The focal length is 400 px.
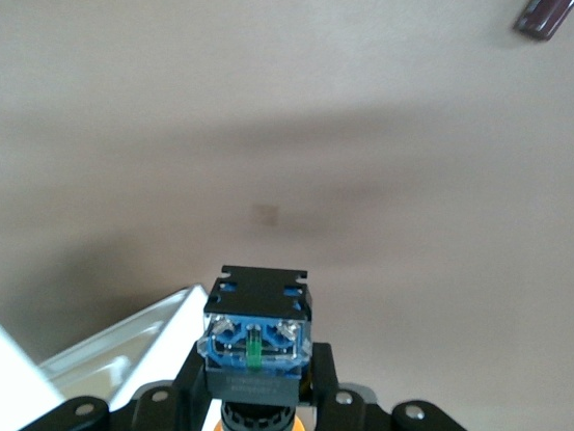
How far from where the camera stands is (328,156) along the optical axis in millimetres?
408

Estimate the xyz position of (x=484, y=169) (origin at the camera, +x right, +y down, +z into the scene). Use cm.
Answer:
(19.4, -4.5, 39.1)

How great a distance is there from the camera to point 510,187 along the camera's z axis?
39.4 cm

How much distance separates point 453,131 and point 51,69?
41.0cm

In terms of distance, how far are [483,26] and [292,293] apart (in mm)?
334

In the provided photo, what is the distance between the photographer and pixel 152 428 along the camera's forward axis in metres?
0.102

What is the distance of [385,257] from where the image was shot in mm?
436

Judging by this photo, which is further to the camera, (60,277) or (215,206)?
(60,277)

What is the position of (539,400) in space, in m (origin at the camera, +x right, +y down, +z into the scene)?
(0.303, 0.222, 0.473)

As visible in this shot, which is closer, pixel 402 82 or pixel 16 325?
pixel 402 82

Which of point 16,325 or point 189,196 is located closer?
point 189,196

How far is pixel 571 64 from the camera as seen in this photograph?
350 mm

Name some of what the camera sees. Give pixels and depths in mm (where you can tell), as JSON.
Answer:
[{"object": "button", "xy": [256, 351], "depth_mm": 129}, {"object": "white cabinet", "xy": [112, 367]}]

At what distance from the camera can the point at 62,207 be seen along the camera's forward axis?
468 millimetres

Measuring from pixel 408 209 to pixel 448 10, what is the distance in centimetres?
18.6

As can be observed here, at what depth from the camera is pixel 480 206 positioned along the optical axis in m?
0.404

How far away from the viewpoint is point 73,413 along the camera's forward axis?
0.349 ft

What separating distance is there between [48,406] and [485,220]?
409 millimetres
